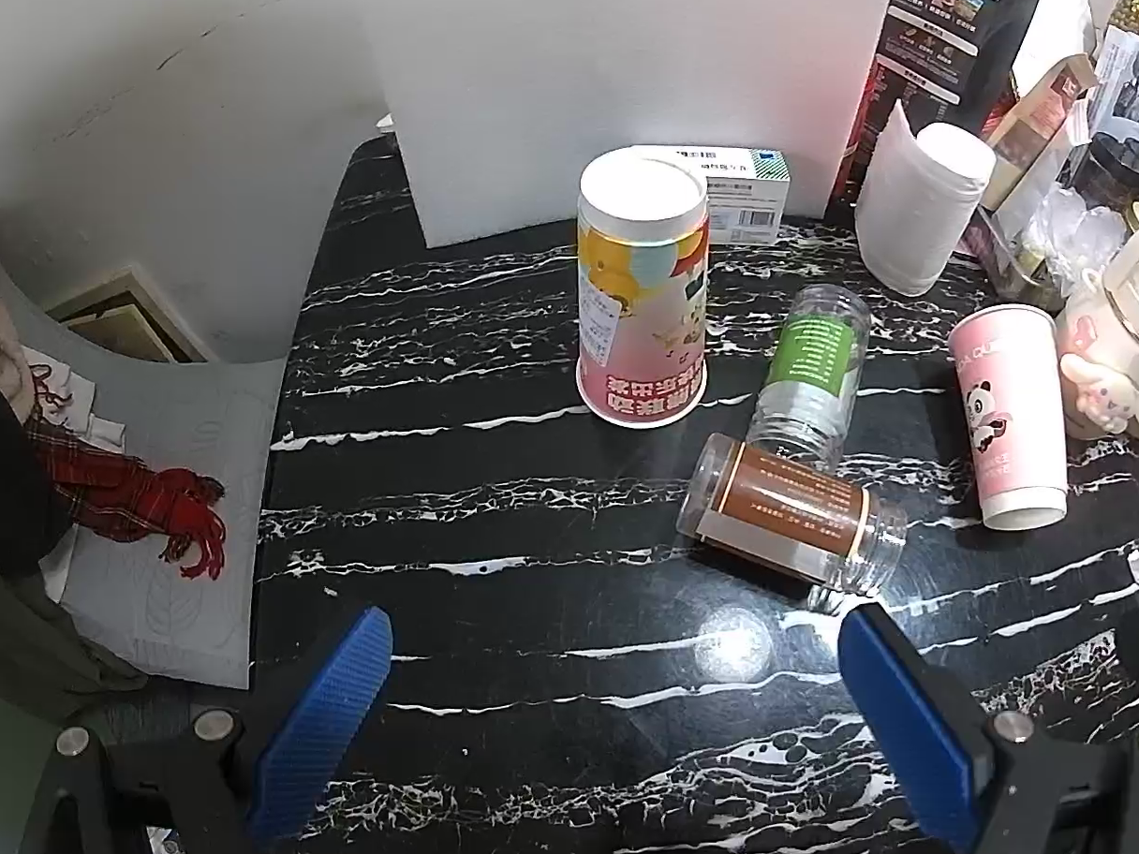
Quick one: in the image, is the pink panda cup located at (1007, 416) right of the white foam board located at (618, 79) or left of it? Right
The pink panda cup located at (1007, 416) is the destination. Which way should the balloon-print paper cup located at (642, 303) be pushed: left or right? Right
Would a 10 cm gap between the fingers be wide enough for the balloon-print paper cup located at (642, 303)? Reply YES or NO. YES
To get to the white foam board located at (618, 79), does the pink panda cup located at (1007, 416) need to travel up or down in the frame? Up
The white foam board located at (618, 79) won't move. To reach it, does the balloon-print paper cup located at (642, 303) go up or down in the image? Up
